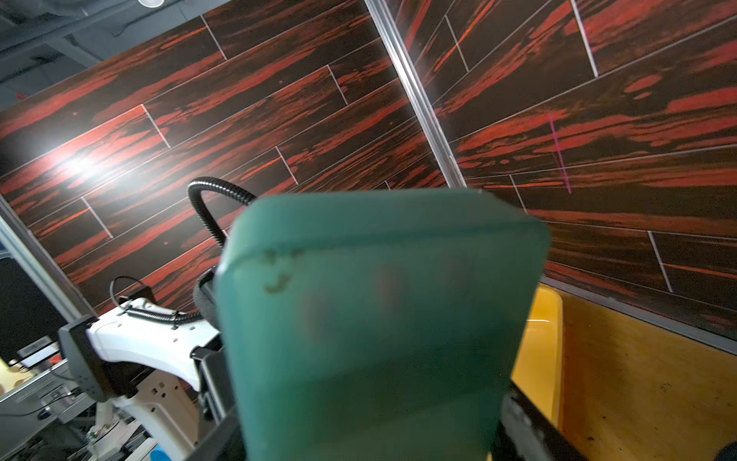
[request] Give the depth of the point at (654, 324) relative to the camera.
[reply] 16.5 inches.
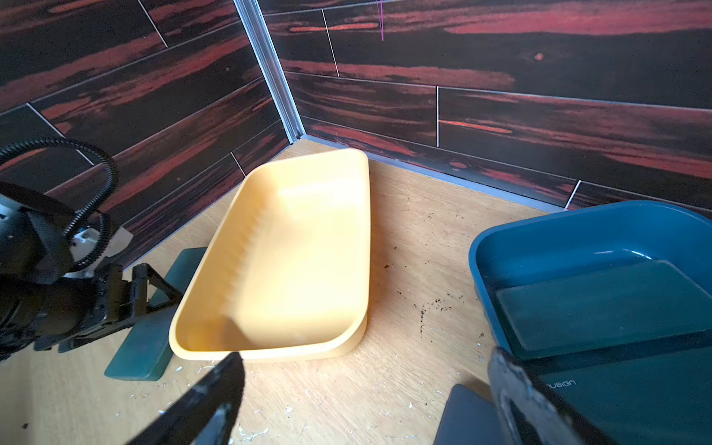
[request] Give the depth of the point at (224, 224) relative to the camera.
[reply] 15.8 inches.
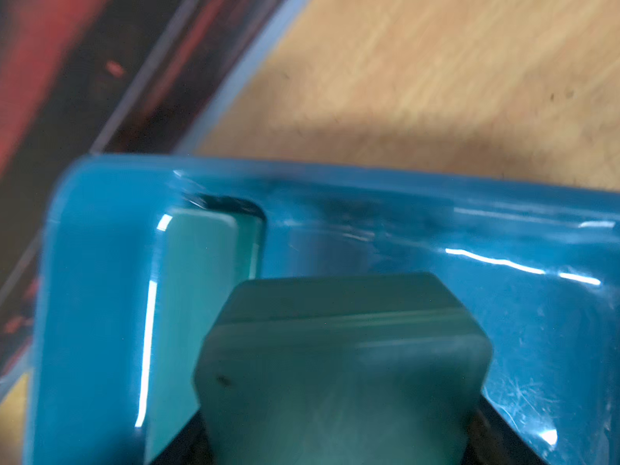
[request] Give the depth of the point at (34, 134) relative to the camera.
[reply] 7.5 inches.
